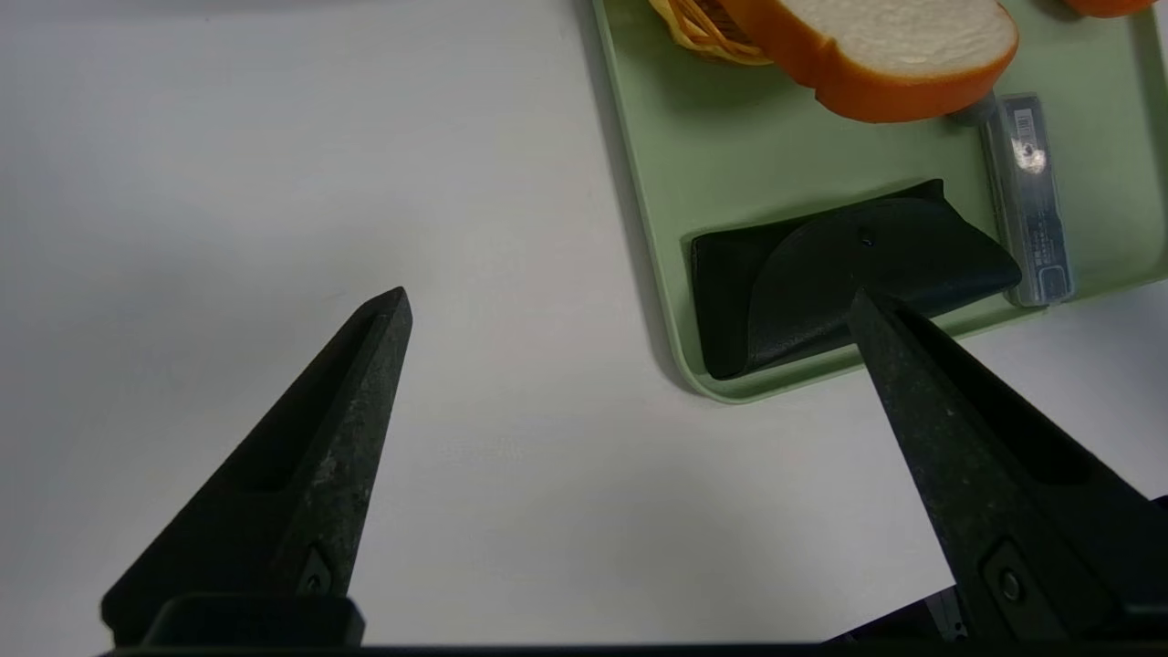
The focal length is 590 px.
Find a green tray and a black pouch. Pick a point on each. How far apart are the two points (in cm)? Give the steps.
Green tray: pixel (748, 158), depth ≈ 31.2 cm
Black pouch: pixel (780, 272), depth ≈ 27.7 cm
Offset across the image ≈ 6.4 cm
Depth offset = 31.2 − 27.7 = 3.5 cm
Total distance = √(offset across the image² + depth offset²) = √(6.4² + 3.5²) = 7.3 cm
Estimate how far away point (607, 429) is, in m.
0.290
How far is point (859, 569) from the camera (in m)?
0.323
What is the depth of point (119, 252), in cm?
24.3
